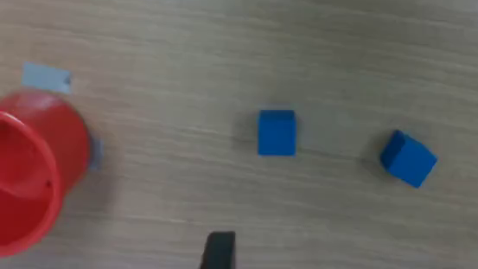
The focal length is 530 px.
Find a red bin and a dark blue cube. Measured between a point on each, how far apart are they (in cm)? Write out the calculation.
Red bin: pixel (45, 138), depth: about 30.8 cm
Dark blue cube: pixel (275, 124), depth: about 35.3 cm
Gap across the image: about 13.3 cm
Depth gap = 35.3 - 30.8 = 4.5 cm
Distance = sqrt(gap across the image^2 + depth gap^2) = sqrt(13.3^2 + 4.5^2) = 14.0 cm
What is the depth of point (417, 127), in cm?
37.9
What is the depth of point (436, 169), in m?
0.384
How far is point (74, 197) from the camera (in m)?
0.389
